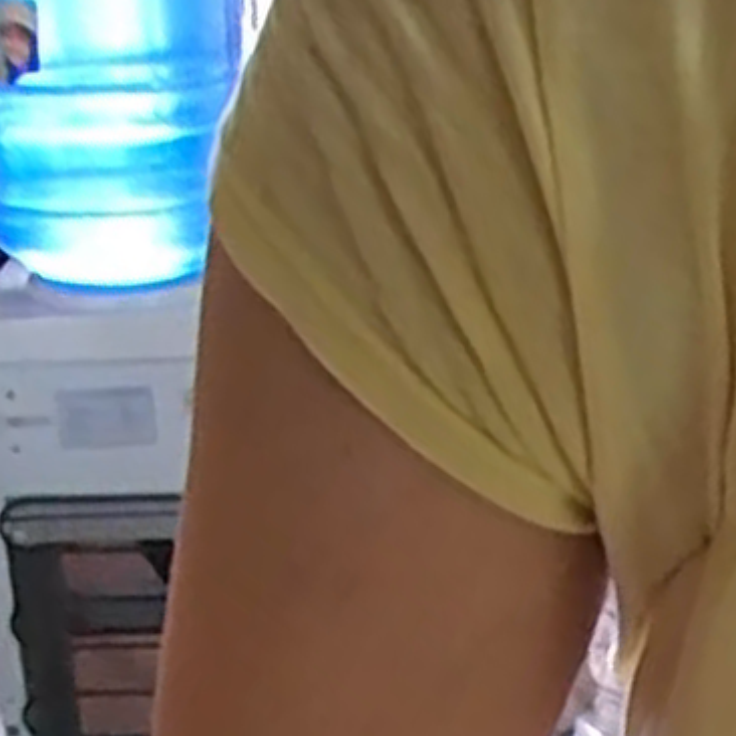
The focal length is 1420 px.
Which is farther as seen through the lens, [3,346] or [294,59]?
[3,346]

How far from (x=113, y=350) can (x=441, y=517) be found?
3.672 feet

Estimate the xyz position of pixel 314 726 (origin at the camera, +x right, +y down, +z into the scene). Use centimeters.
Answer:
(-1.0, 6.8, 26.4)

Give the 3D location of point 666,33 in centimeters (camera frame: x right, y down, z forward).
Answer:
(4.5, -5.0, 22.0)

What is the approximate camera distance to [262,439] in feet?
0.862

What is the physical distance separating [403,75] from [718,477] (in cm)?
8.7

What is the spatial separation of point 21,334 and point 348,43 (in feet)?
3.775

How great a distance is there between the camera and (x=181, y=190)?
4.004ft

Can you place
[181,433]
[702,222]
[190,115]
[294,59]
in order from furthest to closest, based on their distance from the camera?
[181,433]
[190,115]
[294,59]
[702,222]

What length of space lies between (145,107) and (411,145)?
0.926 meters

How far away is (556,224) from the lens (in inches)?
9.01

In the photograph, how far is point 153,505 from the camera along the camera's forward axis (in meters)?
1.317

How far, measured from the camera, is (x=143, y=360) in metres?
1.324

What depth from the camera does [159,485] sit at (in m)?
1.313

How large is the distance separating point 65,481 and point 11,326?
0.523 ft

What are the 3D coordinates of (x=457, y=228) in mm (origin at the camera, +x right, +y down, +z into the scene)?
(14, -23, 234)

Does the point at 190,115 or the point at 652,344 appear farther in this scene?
the point at 190,115

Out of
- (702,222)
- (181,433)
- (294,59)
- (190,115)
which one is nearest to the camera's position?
(702,222)

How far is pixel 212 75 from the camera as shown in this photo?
124.8cm

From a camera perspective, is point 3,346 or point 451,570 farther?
point 3,346

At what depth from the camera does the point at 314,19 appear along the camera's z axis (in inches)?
9.65

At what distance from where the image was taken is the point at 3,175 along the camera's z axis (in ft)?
4.120

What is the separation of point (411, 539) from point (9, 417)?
3.620 feet
